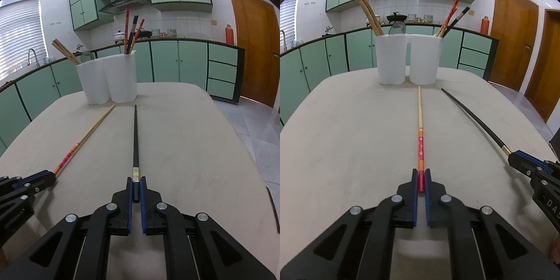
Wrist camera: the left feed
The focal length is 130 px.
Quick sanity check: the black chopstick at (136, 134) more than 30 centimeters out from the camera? No
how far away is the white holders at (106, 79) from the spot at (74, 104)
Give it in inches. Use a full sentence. Taking depth into account, the spot at (74, 104) and the white holders at (106, 79) are 6.1 inches apart.
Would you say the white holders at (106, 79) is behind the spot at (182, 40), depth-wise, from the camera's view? No
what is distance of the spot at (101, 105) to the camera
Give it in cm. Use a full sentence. Looking through the camera, the spot at (101, 105) is about 31.9 centimeters away.
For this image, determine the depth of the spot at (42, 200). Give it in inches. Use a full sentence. The spot at (42, 200) appears at a camera distance of 4.7 inches.
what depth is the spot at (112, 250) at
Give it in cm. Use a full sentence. The spot at (112, 250) lies at roughly 8.1 centimeters from the camera.
